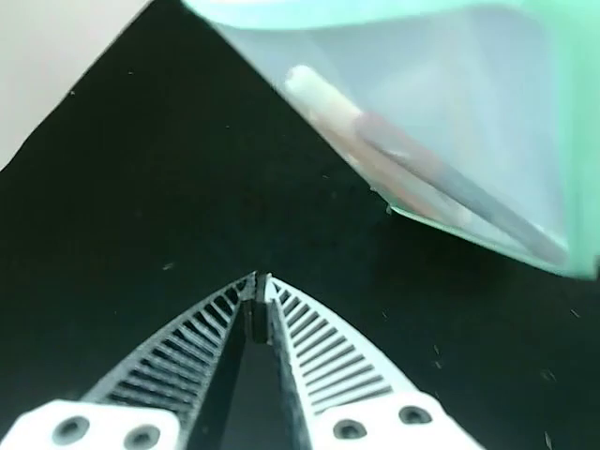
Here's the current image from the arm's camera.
Determine the distance from the point at (99, 21) to the black cloth-covered desk near (132, 215). Answer: 206mm
What's the depth to the black cloth-covered desk near (132, 215)? Answer: 388mm
ok so the point at (583, 298) and the point at (99, 21), which one is further away from the camera in this shot Answer: The point at (99, 21)
Pick the nearer of the point at (212, 174) and the point at (142, 42). Answer: The point at (212, 174)
For the log: distance between the point at (212, 174) and the point at (583, 298)? Answer: 286mm
Could you check which is nearer to the camera, the point at (195, 179) or the point at (371, 418)? Answer: The point at (371, 418)
What's the depth to the point at (291, 157)? Answer: 346mm
Report the point-to-point distance between the point at (142, 42) and the point at (291, 157). Answer: 221mm
